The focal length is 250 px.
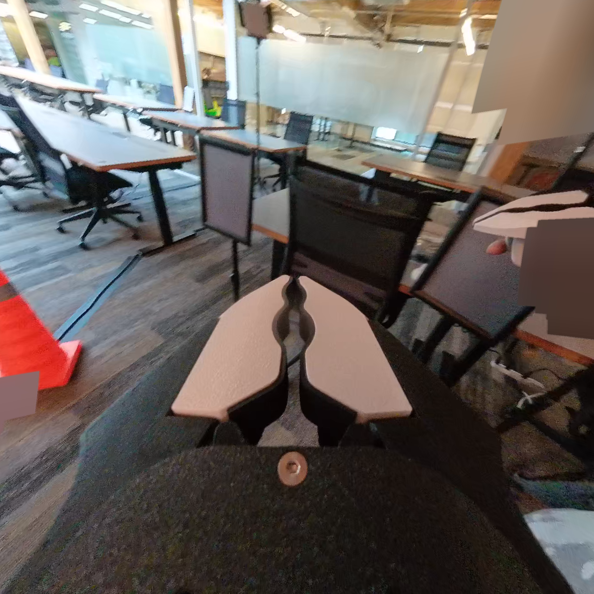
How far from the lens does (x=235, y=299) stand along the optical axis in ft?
3.901

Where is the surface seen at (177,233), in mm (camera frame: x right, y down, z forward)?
(-1181, -623, 2454)

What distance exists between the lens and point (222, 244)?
2.411 metres

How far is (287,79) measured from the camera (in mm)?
4438

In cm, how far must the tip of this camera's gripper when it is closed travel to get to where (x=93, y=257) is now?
248.9

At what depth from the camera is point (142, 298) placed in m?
1.726

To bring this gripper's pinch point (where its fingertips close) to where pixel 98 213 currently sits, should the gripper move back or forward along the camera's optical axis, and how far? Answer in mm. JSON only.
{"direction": "forward", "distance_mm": 2032}

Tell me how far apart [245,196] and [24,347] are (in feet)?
3.899

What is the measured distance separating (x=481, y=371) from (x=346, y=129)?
14.993 ft

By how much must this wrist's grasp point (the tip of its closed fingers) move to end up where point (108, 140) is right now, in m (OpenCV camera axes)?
(-1.542, -1.273, 1.895)

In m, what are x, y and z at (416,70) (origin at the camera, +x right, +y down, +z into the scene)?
(1.700, -3.234, 3.552)

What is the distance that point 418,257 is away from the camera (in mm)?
1006

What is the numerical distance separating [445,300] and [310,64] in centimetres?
522.0

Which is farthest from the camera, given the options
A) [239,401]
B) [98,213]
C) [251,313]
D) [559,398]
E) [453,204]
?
[453,204]

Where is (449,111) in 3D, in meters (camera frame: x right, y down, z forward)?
(2.251, -2.729, 3.674)

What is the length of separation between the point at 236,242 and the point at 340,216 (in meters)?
0.434

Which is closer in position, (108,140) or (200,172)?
(200,172)

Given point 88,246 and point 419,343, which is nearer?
point 419,343

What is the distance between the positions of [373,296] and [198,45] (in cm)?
631.2

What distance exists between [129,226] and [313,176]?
215.2cm

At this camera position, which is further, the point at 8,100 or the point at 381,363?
the point at 8,100

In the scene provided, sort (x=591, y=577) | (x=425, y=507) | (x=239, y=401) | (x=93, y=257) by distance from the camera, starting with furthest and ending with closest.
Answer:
(x=93, y=257)
(x=591, y=577)
(x=239, y=401)
(x=425, y=507)

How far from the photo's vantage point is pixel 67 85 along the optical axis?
449.3 cm

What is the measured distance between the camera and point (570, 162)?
67.87 inches

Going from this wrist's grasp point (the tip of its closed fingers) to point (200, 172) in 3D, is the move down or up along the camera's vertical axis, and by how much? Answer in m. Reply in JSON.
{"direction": "up", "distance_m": 0.426}

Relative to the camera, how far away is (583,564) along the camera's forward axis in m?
0.149

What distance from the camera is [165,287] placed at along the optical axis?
1838 mm
